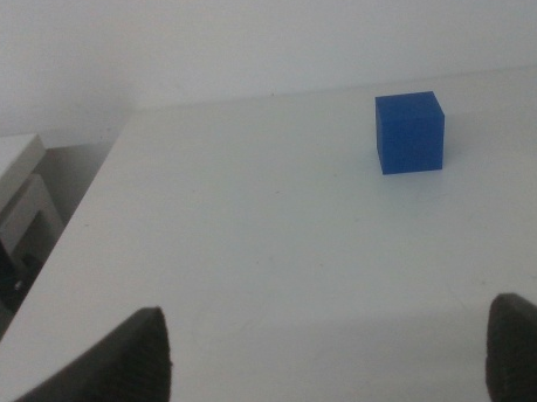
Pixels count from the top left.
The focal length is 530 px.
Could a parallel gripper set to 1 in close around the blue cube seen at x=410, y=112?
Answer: No
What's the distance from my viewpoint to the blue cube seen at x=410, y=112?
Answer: It's roughly 43 cm from the lens.
